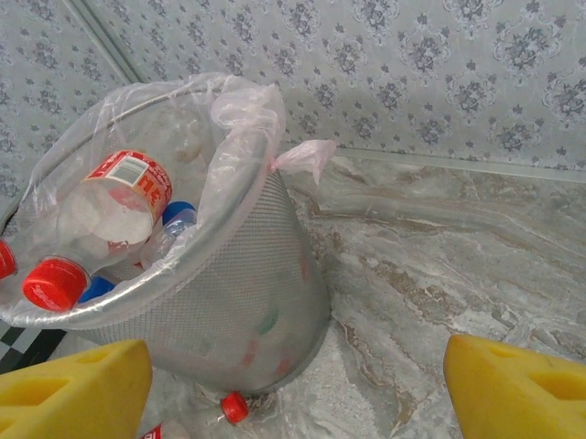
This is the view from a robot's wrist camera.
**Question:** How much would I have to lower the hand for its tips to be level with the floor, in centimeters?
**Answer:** 33.1 centimetres

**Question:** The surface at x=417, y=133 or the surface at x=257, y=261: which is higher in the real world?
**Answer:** the surface at x=257, y=261

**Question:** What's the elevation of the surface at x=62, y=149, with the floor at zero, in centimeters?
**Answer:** 28.7 centimetres

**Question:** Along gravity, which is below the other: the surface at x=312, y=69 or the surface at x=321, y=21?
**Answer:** the surface at x=312, y=69

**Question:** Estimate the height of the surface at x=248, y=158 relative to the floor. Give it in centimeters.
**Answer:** 28.2 centimetres

